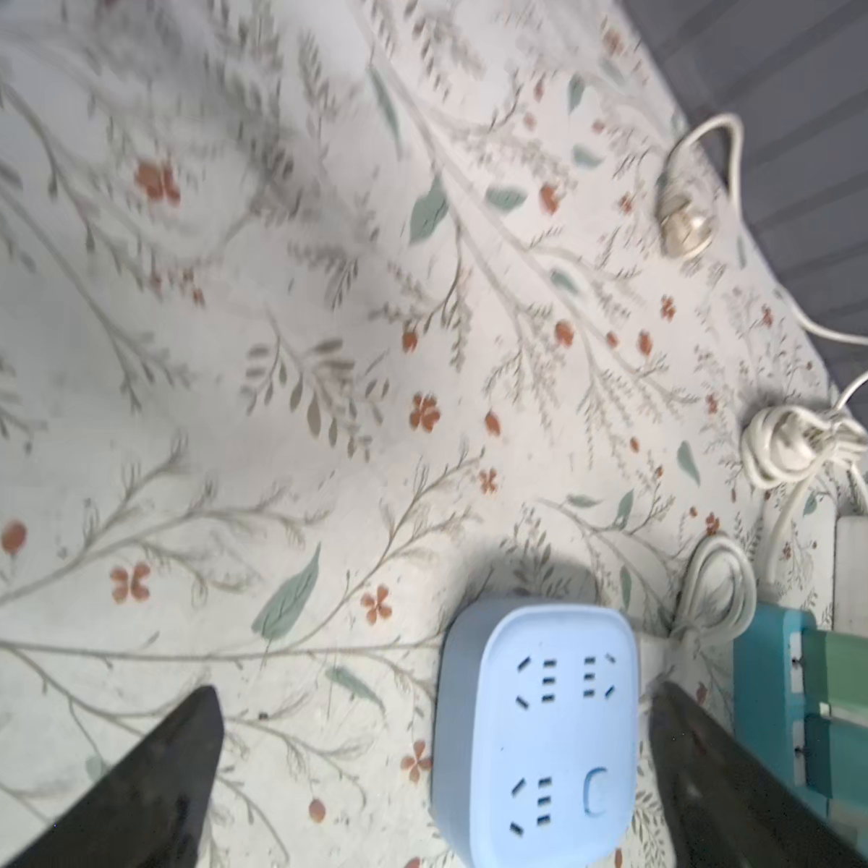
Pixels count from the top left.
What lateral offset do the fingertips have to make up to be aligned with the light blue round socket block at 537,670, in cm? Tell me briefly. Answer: From here, 4.4 cm right.
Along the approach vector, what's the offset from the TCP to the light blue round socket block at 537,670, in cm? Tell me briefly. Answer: Roughly 7.8 cm.
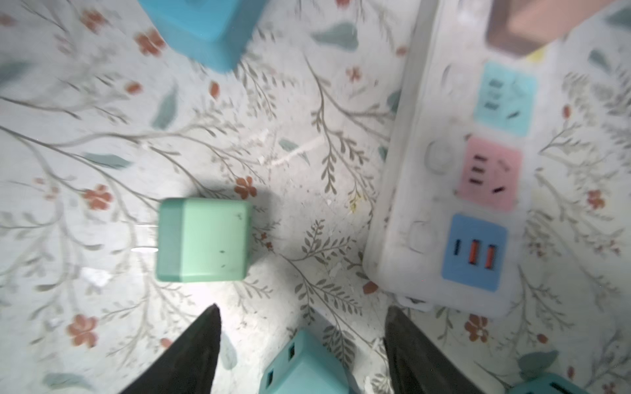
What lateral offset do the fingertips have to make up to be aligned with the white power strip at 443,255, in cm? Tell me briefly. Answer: From here, 7.7 cm right.
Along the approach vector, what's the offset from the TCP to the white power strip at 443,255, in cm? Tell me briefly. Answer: Roughly 3.0 cm.
